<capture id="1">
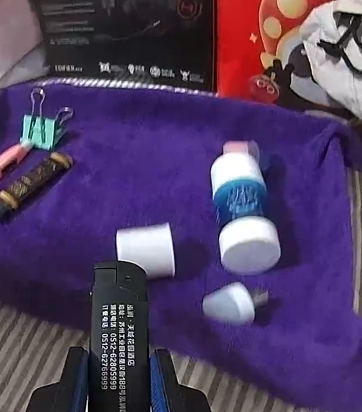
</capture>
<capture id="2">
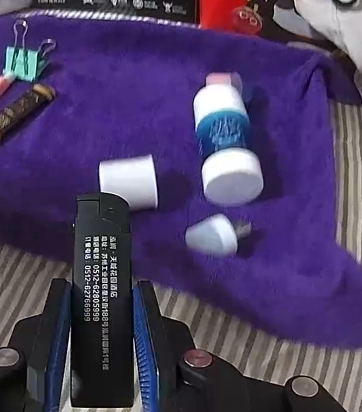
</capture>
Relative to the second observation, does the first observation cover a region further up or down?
up

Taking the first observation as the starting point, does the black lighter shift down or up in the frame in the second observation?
up

